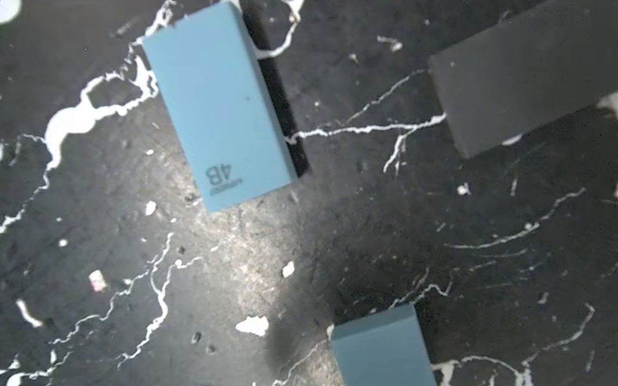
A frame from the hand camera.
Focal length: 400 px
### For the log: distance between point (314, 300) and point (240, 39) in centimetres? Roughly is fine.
7

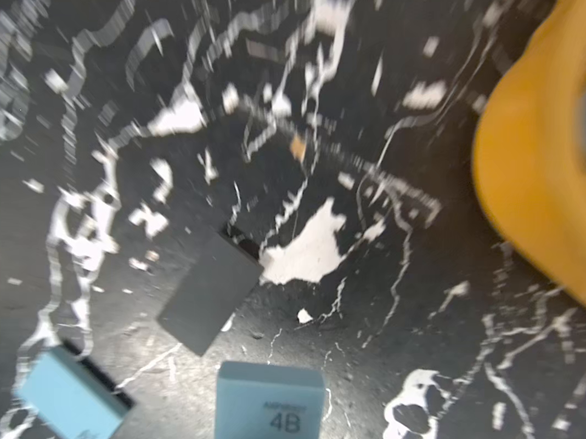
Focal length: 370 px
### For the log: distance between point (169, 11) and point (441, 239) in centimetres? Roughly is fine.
14

